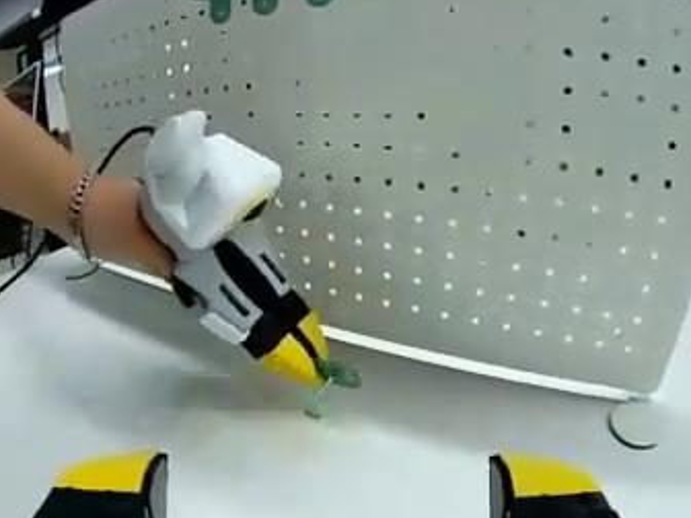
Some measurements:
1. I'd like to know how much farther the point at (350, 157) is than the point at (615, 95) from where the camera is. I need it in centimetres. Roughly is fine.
11 centimeters.
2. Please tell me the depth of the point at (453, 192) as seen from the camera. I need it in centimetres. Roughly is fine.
Around 31 centimeters.
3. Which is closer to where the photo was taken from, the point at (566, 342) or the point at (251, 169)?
the point at (251, 169)
